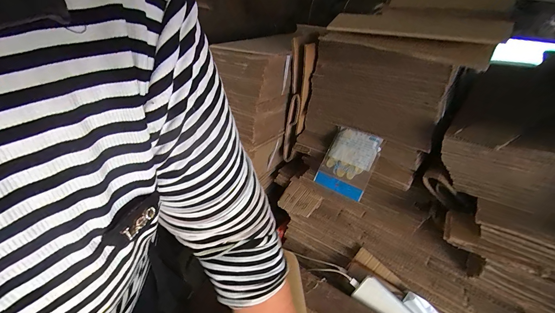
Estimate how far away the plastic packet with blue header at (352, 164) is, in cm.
72.1
